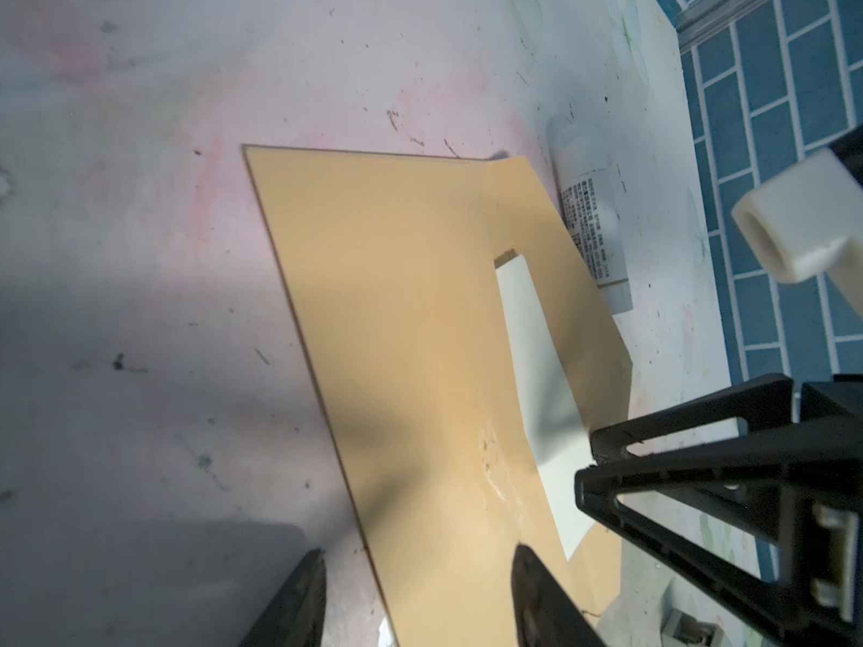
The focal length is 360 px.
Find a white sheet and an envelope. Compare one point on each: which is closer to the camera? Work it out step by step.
White sheet: pixel (536, 358), depth ≈ 17.6 cm
Envelope: pixel (406, 335), depth ≈ 12.7 cm
Compare the depths: 12.7 < 17.6
Closer to the camera: envelope
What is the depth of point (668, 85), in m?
0.405
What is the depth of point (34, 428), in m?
0.068
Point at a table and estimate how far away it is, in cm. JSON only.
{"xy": [79, 222], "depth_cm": 7.6}
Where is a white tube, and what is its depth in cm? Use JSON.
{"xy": [589, 218], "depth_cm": 19.5}
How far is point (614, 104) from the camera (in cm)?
28.9
